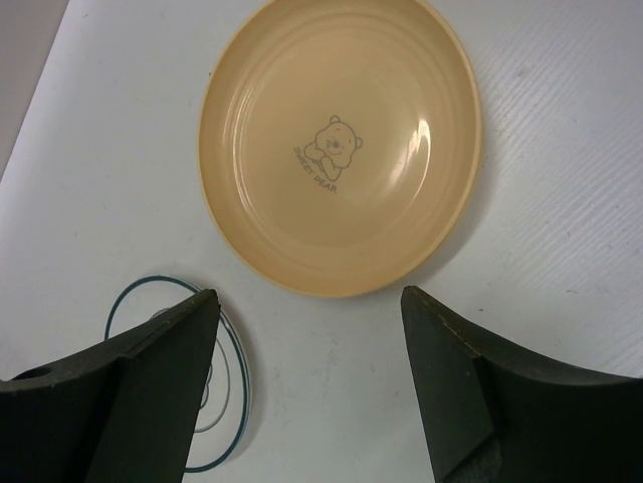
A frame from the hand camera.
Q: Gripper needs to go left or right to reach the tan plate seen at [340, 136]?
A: right
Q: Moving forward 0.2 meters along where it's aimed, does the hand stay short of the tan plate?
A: nope
